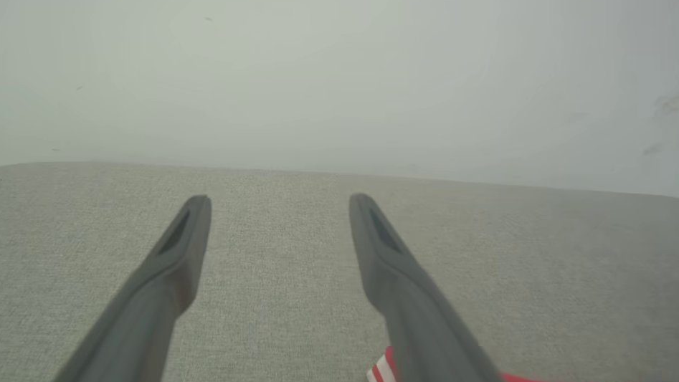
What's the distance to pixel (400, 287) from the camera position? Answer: I'd say 3.0 in.
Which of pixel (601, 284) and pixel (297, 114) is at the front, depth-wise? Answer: Pixel (601, 284) is closer to the camera.
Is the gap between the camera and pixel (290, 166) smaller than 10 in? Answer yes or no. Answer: No.
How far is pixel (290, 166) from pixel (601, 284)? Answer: Somewhere around 18.0 in.
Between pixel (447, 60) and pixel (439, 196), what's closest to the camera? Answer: It's pixel (439, 196).
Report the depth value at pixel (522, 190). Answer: It's roughly 20.1 in from the lens.
